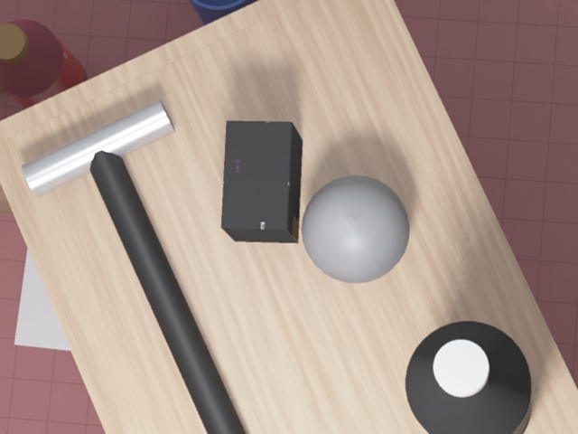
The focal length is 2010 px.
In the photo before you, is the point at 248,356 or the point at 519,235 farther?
the point at 519,235

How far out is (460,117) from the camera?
1767mm

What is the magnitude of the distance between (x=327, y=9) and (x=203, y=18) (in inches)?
12.62

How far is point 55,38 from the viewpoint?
170.5 centimetres

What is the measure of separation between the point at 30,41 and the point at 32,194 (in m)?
0.254

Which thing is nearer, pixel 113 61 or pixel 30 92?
pixel 30 92

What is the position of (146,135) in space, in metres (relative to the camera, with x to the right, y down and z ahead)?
(-0.101, -0.058, 1.432)

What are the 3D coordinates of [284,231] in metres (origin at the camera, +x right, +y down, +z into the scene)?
(-0.003, 0.010, 1.377)

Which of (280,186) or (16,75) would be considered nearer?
(280,186)

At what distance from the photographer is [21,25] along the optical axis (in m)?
1.689

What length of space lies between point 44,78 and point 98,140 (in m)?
0.278

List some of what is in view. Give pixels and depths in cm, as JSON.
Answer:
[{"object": "hammer", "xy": [142, 246], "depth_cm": 141.7}]

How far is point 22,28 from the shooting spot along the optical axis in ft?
5.522

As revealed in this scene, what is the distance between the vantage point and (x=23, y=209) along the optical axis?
1.458 m

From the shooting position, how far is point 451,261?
1.414m

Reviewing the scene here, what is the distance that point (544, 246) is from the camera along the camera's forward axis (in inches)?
68.52

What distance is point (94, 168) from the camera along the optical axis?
1.432 m

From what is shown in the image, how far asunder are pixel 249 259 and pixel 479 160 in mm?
389
